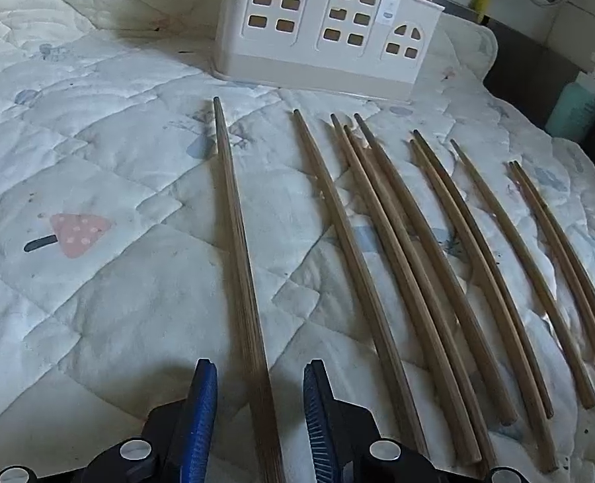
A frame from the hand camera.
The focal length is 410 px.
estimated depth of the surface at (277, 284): 16.0 cm
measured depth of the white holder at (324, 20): 29.2 cm
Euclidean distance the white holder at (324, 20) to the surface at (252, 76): 7.5 cm
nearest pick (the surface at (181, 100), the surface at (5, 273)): The surface at (5, 273)
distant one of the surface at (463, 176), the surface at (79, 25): The surface at (79, 25)
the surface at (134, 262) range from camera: 14.9 cm
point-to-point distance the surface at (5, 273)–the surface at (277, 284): 10.9 cm
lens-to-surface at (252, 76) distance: 31.5 cm
